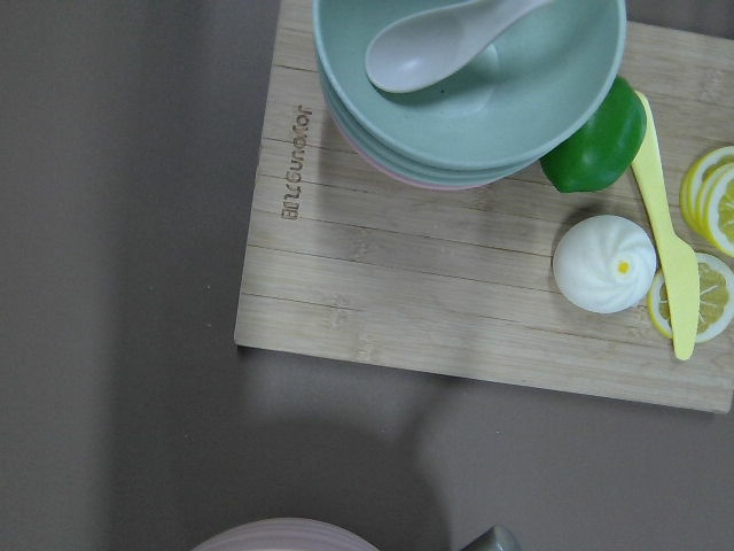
Work out whether the point at (568, 35) or the point at (23, 499) is the more distant one. Answer in a sentence.
It's the point at (23, 499).

how far between the point at (26, 380) and the point at (6, 239)
Answer in a sentence.
The distance is about 9.3 cm.

Report the point-to-point distance between the point at (5, 530) and the point at (568, 35). Tell me briefly.
45.6 cm or so.

Find the depth of the point at (444, 217). Tell me briefly.
Approximately 33.5 cm.

Range to the point at (5, 530)? Answer in a sentence.
The point at (5, 530) sits about 35.3 cm away.

Depth reading at the point at (6, 239)? Answer in a sentence.
It's roughly 34.2 cm from the lens.

What's the z-distance of the point at (26, 380) from the camera? Tell me briefly.
Close to 34.7 cm.

What depth does the camera see the point at (568, 313) at? Answer in a sentence.
The camera is 34.3 cm from the point at (568, 313).

